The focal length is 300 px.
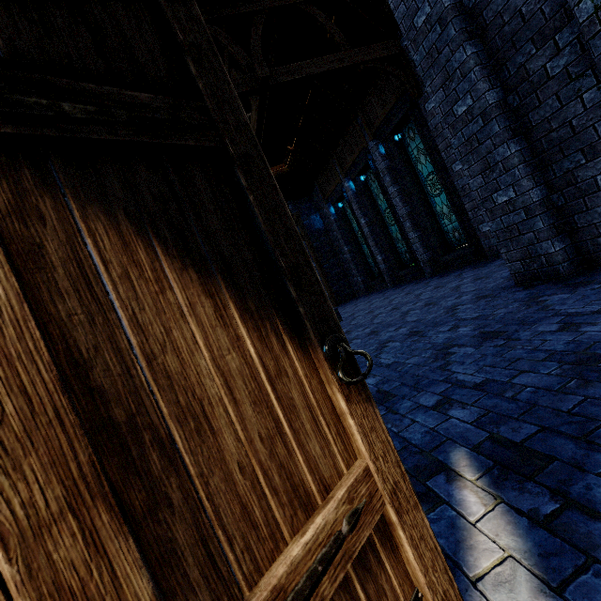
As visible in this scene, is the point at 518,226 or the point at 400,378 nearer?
the point at 400,378

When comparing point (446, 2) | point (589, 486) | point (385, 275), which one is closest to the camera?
point (589, 486)

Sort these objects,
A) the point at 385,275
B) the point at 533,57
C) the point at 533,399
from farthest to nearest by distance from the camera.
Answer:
the point at 385,275 > the point at 533,57 > the point at 533,399

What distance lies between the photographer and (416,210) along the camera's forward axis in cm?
1134

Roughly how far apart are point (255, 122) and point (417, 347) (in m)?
8.27

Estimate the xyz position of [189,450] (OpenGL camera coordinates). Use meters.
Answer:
(-0.23, -0.31, -0.62)

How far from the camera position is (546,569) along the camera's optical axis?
1082 mm

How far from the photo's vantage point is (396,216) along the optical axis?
12.5 m

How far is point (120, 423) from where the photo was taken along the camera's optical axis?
1.85 feet

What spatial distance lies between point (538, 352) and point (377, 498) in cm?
250

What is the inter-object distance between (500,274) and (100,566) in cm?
758

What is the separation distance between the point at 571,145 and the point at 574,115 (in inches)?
13.2

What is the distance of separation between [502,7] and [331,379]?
5.54 metres

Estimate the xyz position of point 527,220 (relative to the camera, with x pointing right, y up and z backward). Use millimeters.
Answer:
(3281, 1162, -4348)

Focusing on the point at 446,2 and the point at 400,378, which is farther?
the point at 446,2

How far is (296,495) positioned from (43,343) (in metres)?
0.64

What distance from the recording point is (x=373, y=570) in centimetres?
83

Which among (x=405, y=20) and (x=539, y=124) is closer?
(x=539, y=124)

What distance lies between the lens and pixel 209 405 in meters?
0.68

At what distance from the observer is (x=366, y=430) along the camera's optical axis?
36.0 inches

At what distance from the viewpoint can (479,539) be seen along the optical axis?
1.29 metres

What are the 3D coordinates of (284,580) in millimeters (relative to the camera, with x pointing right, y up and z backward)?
(-35, -598, -641)

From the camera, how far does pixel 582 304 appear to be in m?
3.14
